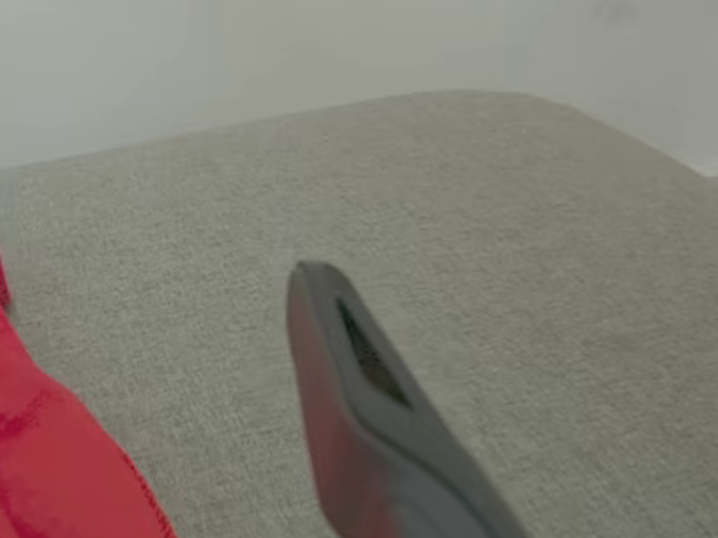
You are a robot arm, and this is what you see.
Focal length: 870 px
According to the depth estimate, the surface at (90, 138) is 67.4 cm from the camera.
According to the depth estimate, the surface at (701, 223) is 38.0 cm from the camera.
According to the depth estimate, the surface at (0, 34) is 59.7 cm from the camera.
